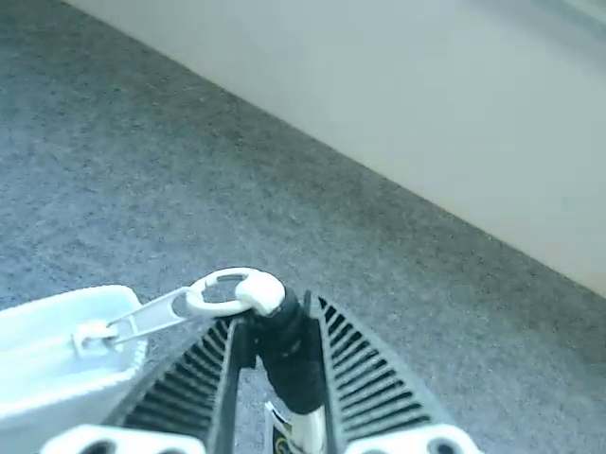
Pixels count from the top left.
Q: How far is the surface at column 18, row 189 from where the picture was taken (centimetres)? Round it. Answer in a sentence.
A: The camera depth at the surface at column 18, row 189 is 37 cm.
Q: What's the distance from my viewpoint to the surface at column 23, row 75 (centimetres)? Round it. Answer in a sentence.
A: The surface at column 23, row 75 sits 45 cm from the camera.
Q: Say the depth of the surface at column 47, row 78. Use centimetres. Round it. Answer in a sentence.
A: The surface at column 47, row 78 is at a depth of 45 cm.
